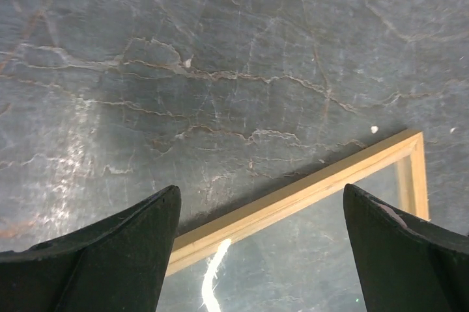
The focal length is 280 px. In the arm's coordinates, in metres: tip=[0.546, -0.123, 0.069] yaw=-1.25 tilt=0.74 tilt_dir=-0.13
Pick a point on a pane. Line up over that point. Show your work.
Pane: pixel (287, 272)
Spot straight below the gripper: (233, 167)
Offset right in the image ~ 0.046 m
Offset up in the image ~ -0.100 m
Image right, in the arm's axes = (cos(yaw), sin(yaw)) = (cos(-1.25), sin(-1.25)) = (0.315, -0.949)
Image up, in the arm's axes = (-sin(yaw), cos(yaw)) = (0.949, 0.315)
Move = offset right * image right + offset up * image up = 0.046 * (0.315, -0.949) + (-0.100) * (0.949, 0.315) = (-0.080, -0.075) m
New position = tip + move = (0.546, -0.123) + (-0.080, -0.075) = (0.466, -0.198) m
Distance to move = sqrt((-0.080)**2 + (-0.075)**2) = 0.110 m
Lined up before moving (within 0.02 m)? 0.110 >= 0.02, so no
